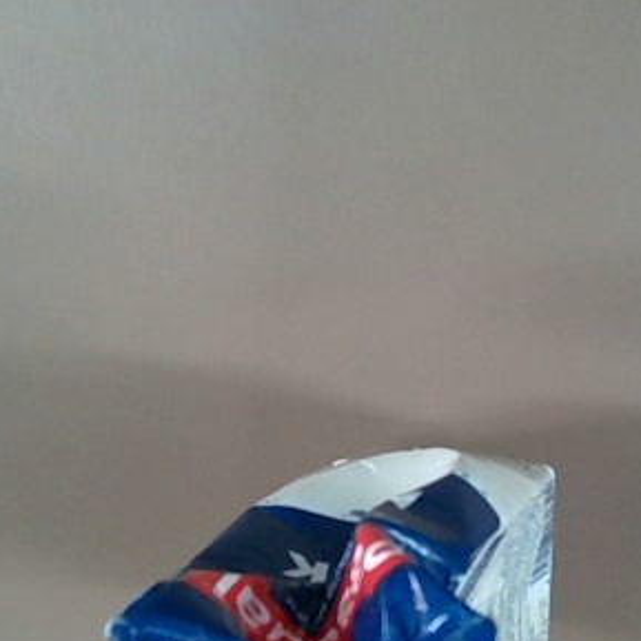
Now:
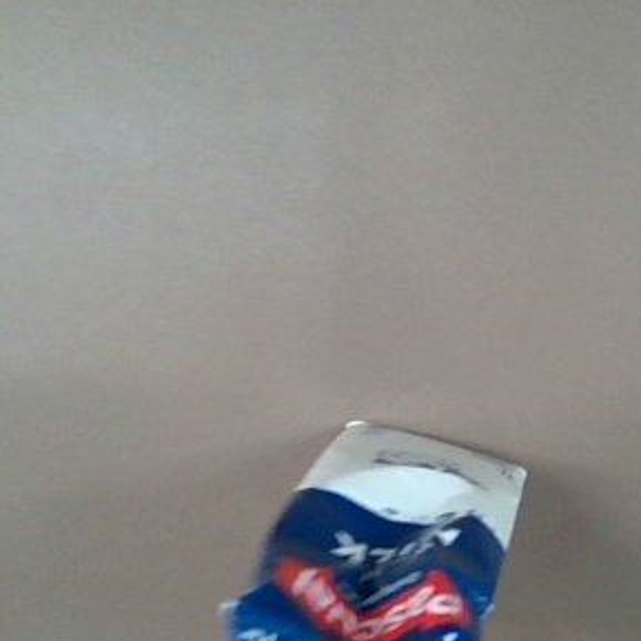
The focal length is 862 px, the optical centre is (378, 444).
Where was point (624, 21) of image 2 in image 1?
[574, 49]
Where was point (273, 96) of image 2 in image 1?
[206, 86]
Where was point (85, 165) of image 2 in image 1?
out of view
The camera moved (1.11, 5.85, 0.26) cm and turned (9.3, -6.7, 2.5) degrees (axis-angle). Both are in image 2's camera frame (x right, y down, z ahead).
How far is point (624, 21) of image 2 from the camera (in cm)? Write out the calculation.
Same point in image 1: (574, 49)
Lens distortion: small
Corrected for the turn = (574, 49) rotated by (-9.3, 6.7, -2.5) degrees = (654, 188)
Shift in y = 188 - 21 = 167 px
Pixels from centre = 188 - 444 = -256 px
Depth = (focal length · move down - pixels from centre · move ahead) / shift = (862 · 5.85 - (-256) · 0.26) / 167 = (5042.7 - (-66.56)) / 167 = 5109.26 / 167 = 30.6 cm
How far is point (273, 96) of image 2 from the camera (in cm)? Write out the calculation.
Same point in image 1: (206, 86)
Lens distortion: small
Corrected for the turn = (206, 86) rotated by (-9.3, 6.7, -2.5) degrees = (304, 251)
Shift in y = 251 - 96 = 155 px
Pixels from centre = 251 - 444 = -193 px
Depth = (focal length · move down - pixels from centre · move ahead) / shift = (862 · 5.85 - (-193) · 0.26) / 155 = (5042.7 - (-50.18)) / 155 = 5092.88 / 155 = 32.9 cm
